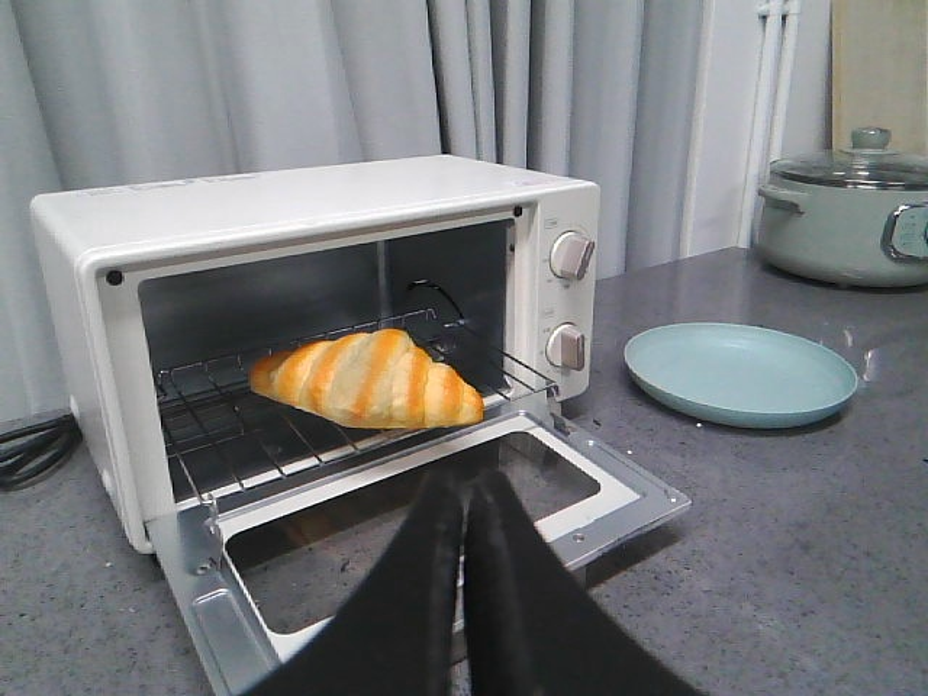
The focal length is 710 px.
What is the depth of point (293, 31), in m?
0.668
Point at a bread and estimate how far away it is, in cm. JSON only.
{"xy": [358, 380], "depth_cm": 43.7}
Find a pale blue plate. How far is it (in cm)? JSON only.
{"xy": [740, 376], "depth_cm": 67.4}
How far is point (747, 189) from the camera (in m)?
1.122
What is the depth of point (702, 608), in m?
0.405
